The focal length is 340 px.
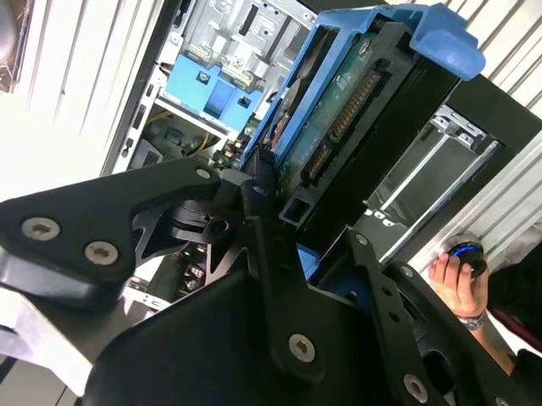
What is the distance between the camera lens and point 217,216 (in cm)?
11.1

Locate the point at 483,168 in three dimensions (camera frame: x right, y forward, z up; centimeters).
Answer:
(22.2, 34.4, 3.4)

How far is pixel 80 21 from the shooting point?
437 mm

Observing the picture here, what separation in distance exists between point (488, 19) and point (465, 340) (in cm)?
49.3

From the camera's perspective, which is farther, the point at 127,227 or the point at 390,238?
the point at 390,238

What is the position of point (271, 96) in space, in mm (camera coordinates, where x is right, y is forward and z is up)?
(2, 320, 101)

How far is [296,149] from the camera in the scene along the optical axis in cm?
13.9

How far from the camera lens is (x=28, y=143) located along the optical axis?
52.2 centimetres

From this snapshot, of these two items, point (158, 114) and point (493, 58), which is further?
point (493, 58)

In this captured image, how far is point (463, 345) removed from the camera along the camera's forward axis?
93mm

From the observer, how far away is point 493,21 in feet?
1.42

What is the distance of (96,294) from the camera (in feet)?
0.20

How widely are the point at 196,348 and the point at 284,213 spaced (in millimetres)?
71

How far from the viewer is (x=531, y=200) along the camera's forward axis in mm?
562

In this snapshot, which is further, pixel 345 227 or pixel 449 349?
pixel 345 227

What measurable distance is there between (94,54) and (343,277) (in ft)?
1.61

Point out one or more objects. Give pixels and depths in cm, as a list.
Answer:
- disk (364, 102): 11.1 cm

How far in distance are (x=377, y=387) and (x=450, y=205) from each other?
34.8 centimetres
